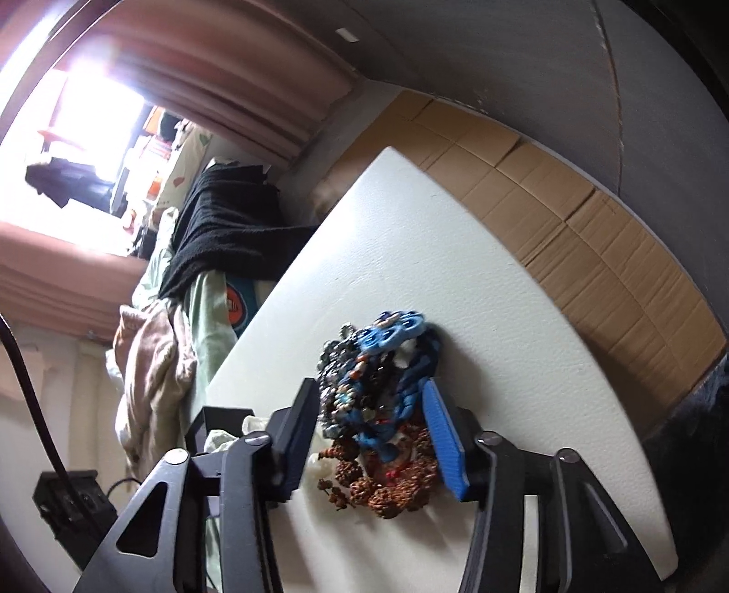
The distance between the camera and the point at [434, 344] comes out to 5.7 inches.
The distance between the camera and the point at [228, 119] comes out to 39.5 inches.
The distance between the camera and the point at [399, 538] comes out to 5.4 inches.
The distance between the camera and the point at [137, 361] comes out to 19.6 inches.
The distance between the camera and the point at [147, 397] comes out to 19.1 inches.
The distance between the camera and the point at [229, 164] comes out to 41.3 inches.
